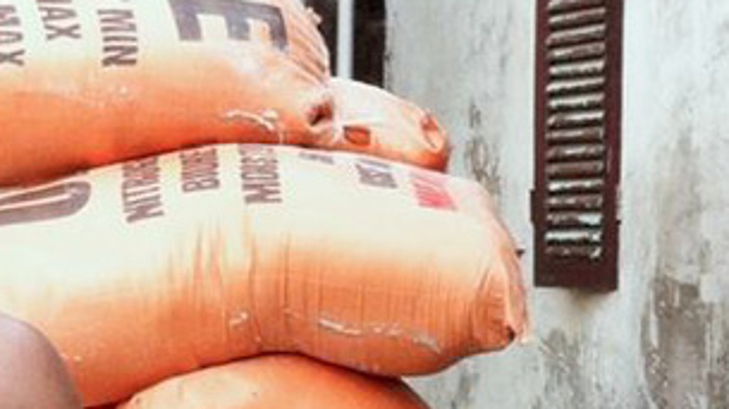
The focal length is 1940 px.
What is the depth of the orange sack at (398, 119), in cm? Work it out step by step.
Opposite edges: (333, 111), (448, 138)
Actual size ≈ 22.7 cm
Apparent size = √((448 − 333)² + (138 − 111)²) = 118 px
Distance from the camera = focal length × actual size / apparent size = 1940 × 22.7 / 118 = 373.2 cm
